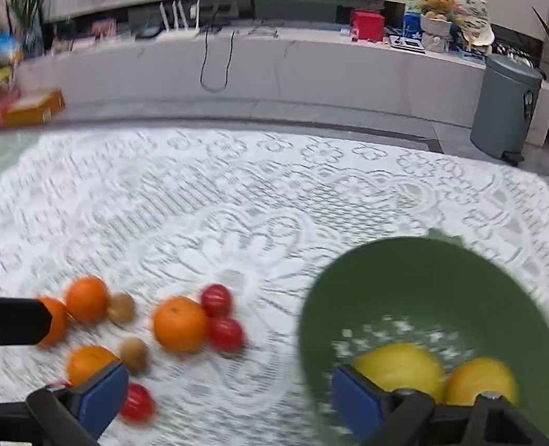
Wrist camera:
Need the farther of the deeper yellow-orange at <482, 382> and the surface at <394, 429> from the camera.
The deeper yellow-orange at <482, 382> is further away.
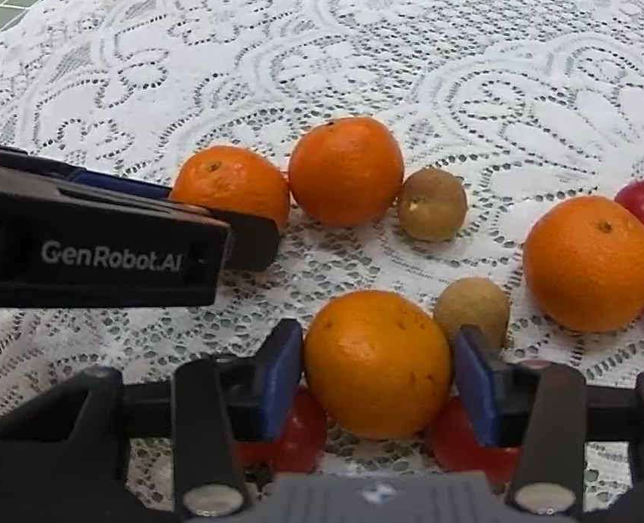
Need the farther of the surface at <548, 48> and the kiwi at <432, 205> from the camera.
The surface at <548, 48> is further away.
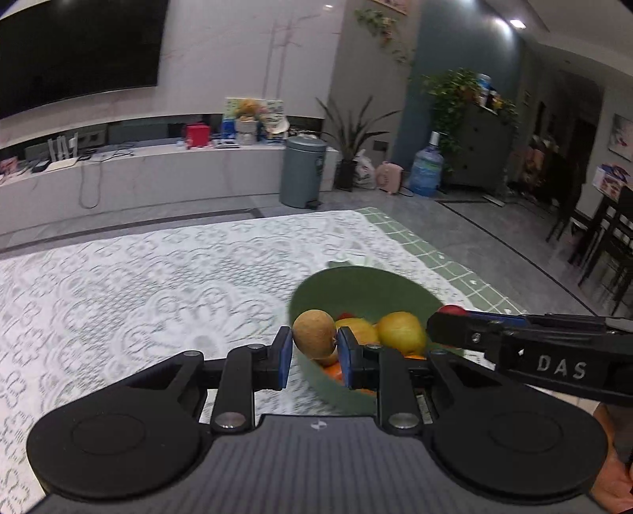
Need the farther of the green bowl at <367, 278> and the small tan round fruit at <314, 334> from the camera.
The green bowl is further away.
